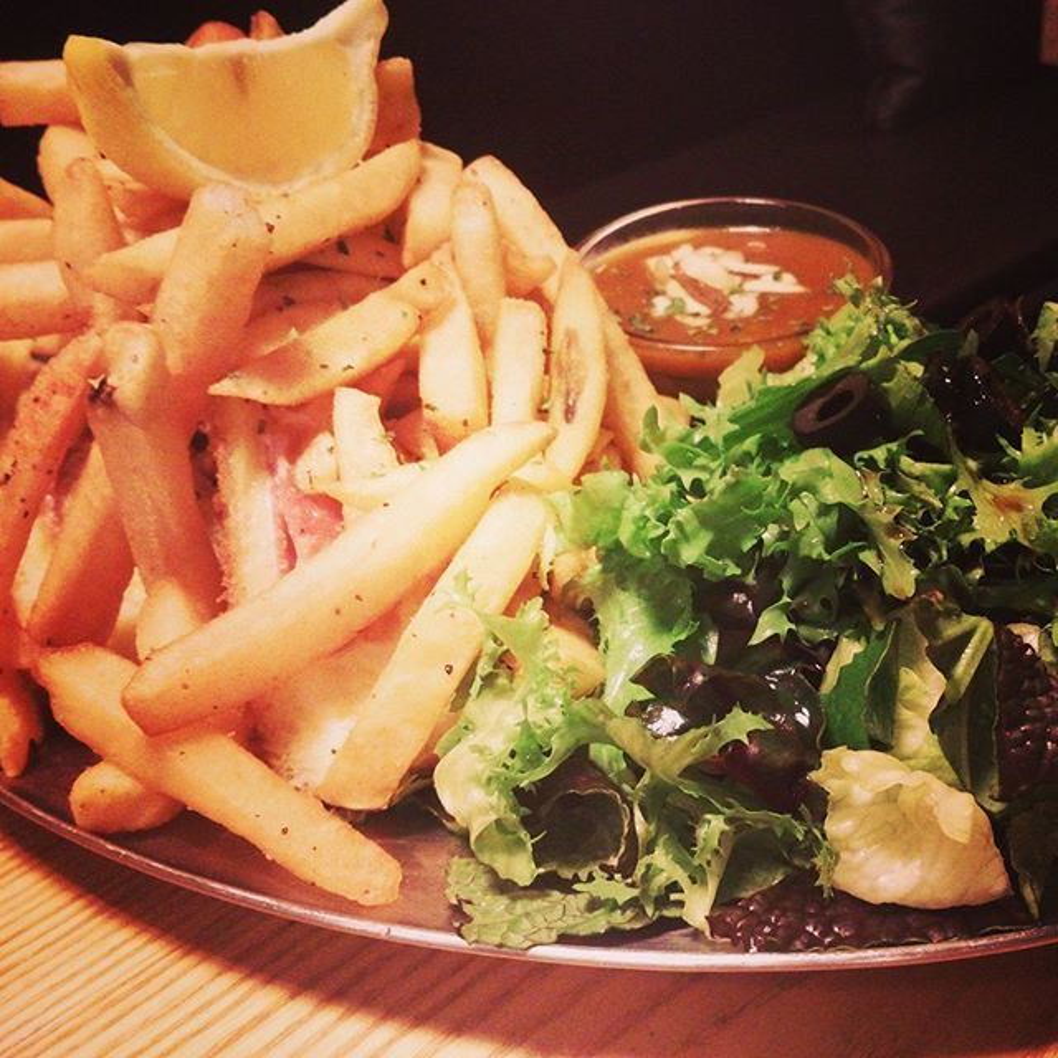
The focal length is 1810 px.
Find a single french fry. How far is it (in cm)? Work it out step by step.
Location: (331, 589)
Edge pixels: (142, 724), (549, 430)
Span in the image = √((549 − 142)² + (724 − 430)²) = 502 px
Real span ≈ 8.2 cm
Depth = focal length × real span / span in the image = 1810 × 8.2 / 502 = 29.6 cm
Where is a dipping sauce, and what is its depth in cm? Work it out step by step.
Location: (728, 281)
Edge pixels: (602, 295), (886, 258)
Span in the image = √((886 − 602)² + (295 − 258)²) = 286 px
Real span ≈ 6.8 cm
Depth = focal length × real span / span in the image = 1810 × 6.8 / 286 = 43.0 cm
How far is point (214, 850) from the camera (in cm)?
30.0
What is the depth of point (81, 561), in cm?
31.0
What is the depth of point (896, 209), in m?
0.52
